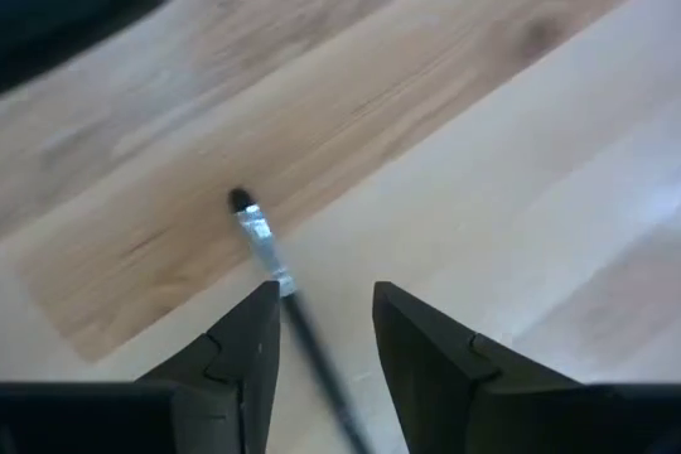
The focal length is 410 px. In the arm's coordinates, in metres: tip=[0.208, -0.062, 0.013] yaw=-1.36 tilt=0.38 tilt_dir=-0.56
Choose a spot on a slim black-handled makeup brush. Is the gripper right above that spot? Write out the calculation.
Slim black-handled makeup brush: at (271, 257)
Where the gripper would land: (301, 282)
Gap right in the image: about -0.009 m
Gap up in the image: about 0.009 m
Image right, in the arm's axes = (cos(yaw), sin(yaw)) = (cos(-1.36), sin(-1.36)) = (0.209, -0.978)
Image up, in the arm's axes = (-sin(yaw), cos(yaw)) = (0.978, 0.209)
Move = gap right * image right + gap up * image up = -0.009 * (0.209, -0.978) + 0.009 * (0.978, 0.209) = (0.007, 0.011) m
Goal = tip + move = (0.208, -0.062) + (0.007, 0.011) = (0.215, -0.051) m
Length of the move = sqrt(0.007^2 + 0.011^2) = 0.013 m
Lined up (within 0.02 m)? 0.013 < 0.02, so yes
